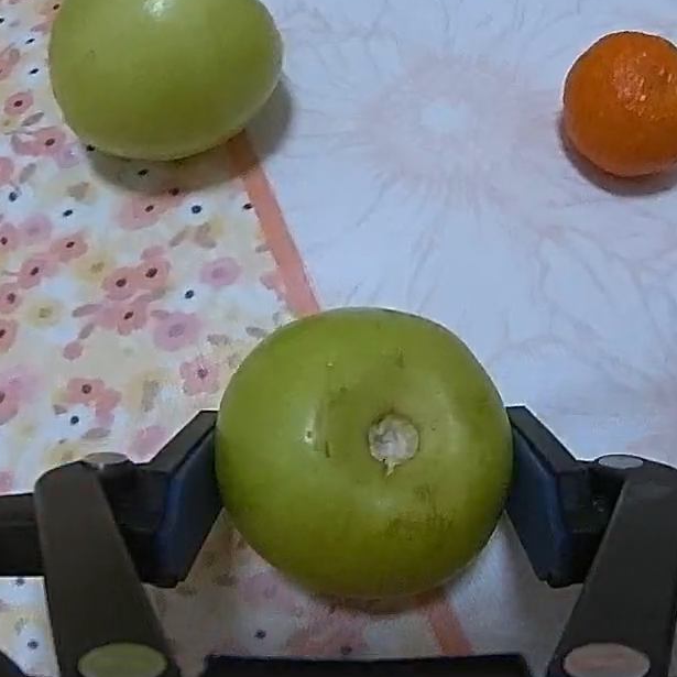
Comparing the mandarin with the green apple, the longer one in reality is the green apple.
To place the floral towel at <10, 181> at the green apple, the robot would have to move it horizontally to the right in the image.
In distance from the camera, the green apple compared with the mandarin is closer.
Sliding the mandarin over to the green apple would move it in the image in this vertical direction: down.
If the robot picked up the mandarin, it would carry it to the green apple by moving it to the left in the frame.
